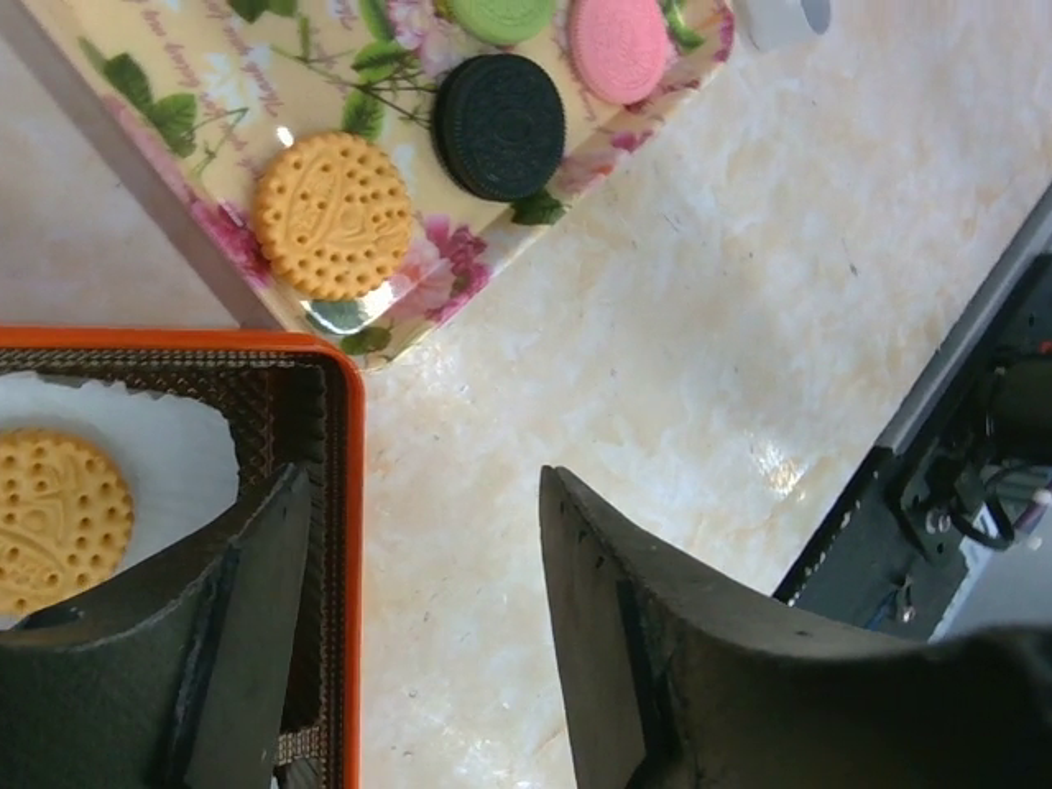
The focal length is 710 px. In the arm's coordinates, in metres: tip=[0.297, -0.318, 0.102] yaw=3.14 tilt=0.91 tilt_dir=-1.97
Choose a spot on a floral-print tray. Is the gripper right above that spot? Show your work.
Floral-print tray: pixel (219, 74)
Going straight down, the gripper lands at: (361, 463)
Gap right in the image ≈ -0.027 m
Gap up in the image ≈ 0.106 m
Image right, in the arm's axes = (cos(yaw), sin(yaw)) = (cos(3.14), sin(3.14)) = (-1.000, 0.002)
Image up, in the arm's axes = (-sin(yaw), cos(yaw)) = (-0.002, -1.000)
Move = gap right × image right + gap up × image up = -0.027 × (-1.000, 0.002) + 0.106 × (-0.002, -1.000) = (0.027, -0.106) m
New position = tip + move = (0.297, -0.318) + (0.027, -0.106) = (0.324, -0.424) m
Length of the move = √(0.027² + (-0.106)²) = 0.109 m
Lined up (within 0.02 m)? 0.109 ≥ 0.02, so no
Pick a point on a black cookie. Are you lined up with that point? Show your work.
Black cookie: pixel (500, 114)
Going straight down, the gripper lands at: (361, 463)
Gap right in the image ≈ 0.061 m
Gap up in the image ≈ 0.106 m
Image right, in the arm's axes = (cos(yaw), sin(yaw)) = (cos(3.14), sin(3.14)) = (-1.000, 0.002)
Image up, in the arm's axes = (-sin(yaw), cos(yaw)) = (-0.002, -1.000)
Move = gap right × image right + gap up × image up = 0.061 × (-1.000, 0.002) + 0.106 × (-0.002, -1.000) = (-0.061, -0.106) m
New position = tip + move = (0.297, -0.318) + (-0.061, -0.106) = (0.236, -0.424) m
Length of the move = √((-0.061)² + (-0.106)²) = 0.122 m
Lined up (within 0.02 m)? 0.122 ≥ 0.02, so no
